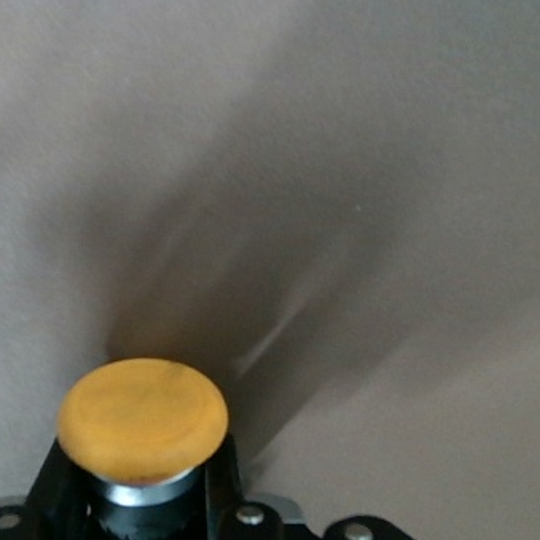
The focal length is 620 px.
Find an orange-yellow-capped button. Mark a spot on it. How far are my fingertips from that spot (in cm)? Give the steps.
Where the fingertips would meet: pixel (144, 467), depth ≈ 16.4 cm
Orange-yellow-capped button: pixel (144, 419), depth ≈ 13.5 cm
Forward = object depth − fingertip depth = 13.5 − 16.4 = -2.9 cm
Right of the fingertips ≈ 0.2 cm
Down from the fingertips ≈ -2.1 cm
Distance = √(forward² + right² + down²) = √((-2.9)² + 0.2² + (-2.1)²) = 3.6 cm
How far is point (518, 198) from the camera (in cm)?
14.2
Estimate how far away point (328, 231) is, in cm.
14.6
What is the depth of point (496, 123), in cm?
13.6
